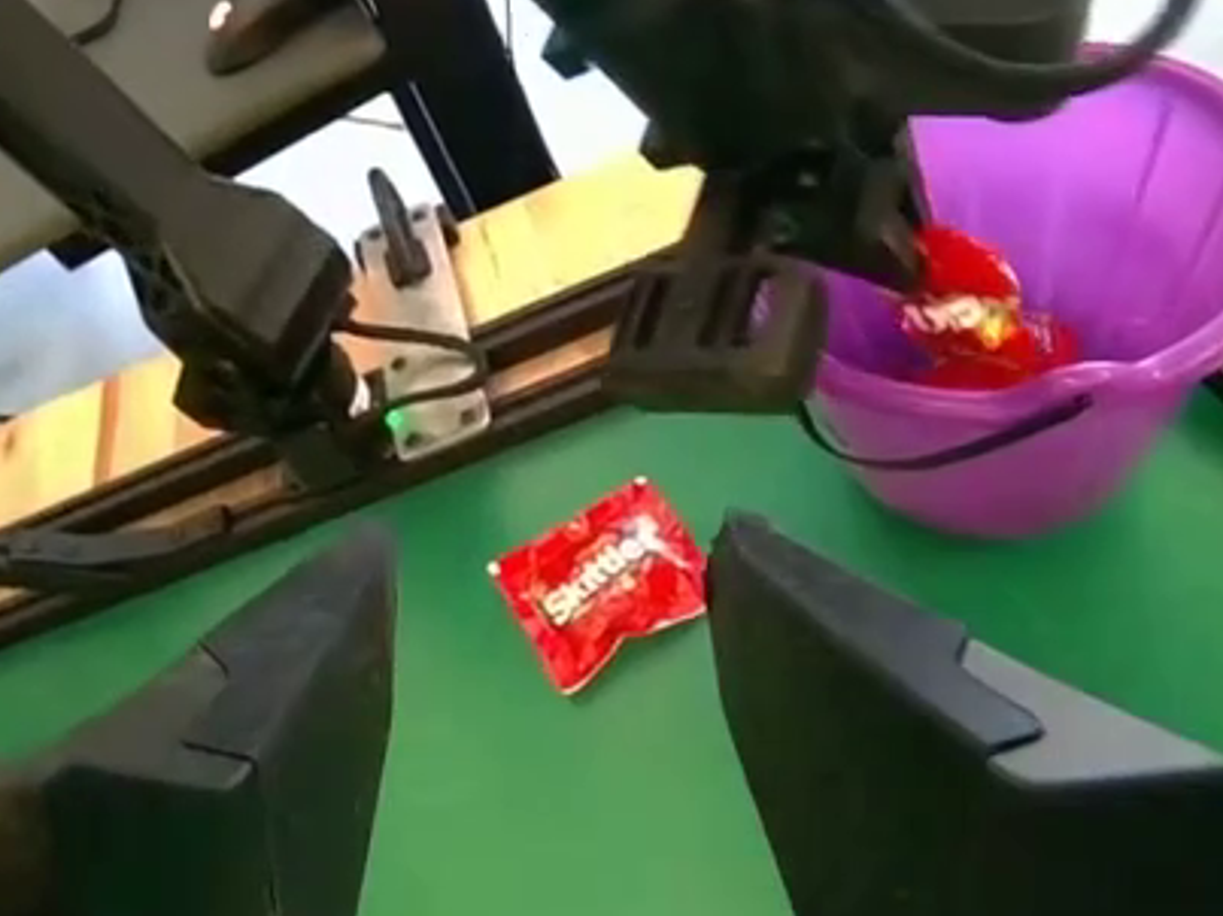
Q: Starting at the middle of the photo, does the path to the purple bucket @ (x=1142, y=195) head towards or away from the left border?
A: away from
Q: The purple bucket @ (x=1142, y=195) lands on which side, left or right, if the image is flipped side-to-side?
A: left
